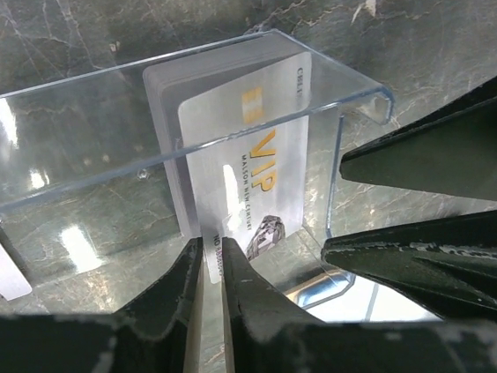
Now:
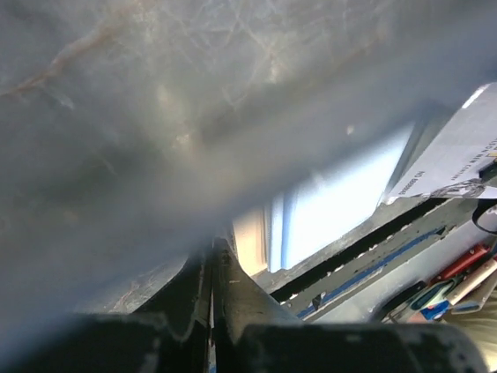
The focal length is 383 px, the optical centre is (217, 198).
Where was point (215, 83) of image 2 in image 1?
[278, 267]
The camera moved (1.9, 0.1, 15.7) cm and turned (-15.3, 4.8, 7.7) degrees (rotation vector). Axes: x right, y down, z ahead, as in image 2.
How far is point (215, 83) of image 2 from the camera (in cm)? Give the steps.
Same point in image 1: (278, 267)
Lens distortion: small
With the camera's turn undone = (278, 267) rotated by (15.3, -4.8, -7.7) degrees = (247, 157)
Disparity in y = 157 − 83 = 74 px
Pixels from centre = 157 − 198 = -41 px
Depth = (focal length × move down − pixels from centre × move ahead) ÷ disparity = (383 × 0.1 − (-41) × 15.7) ÷ 74 = (38.3 − (-643.7)) ÷ 74 = 682 ÷ 74 = 9.2 cm
